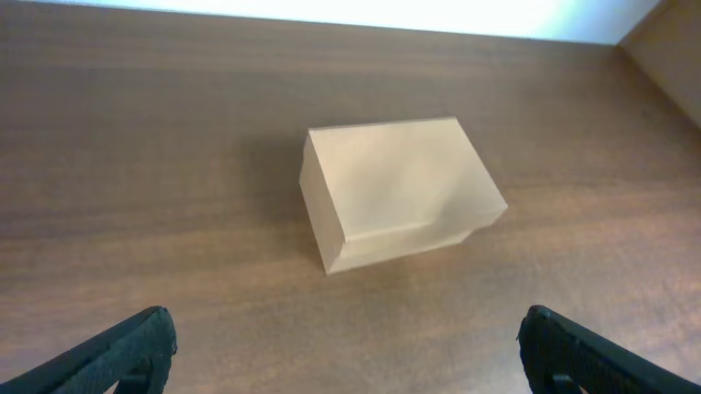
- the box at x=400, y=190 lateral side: Right
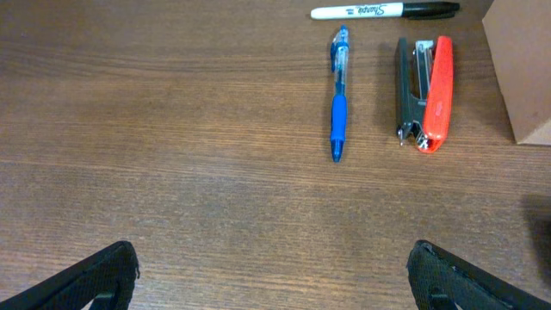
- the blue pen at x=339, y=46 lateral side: Right
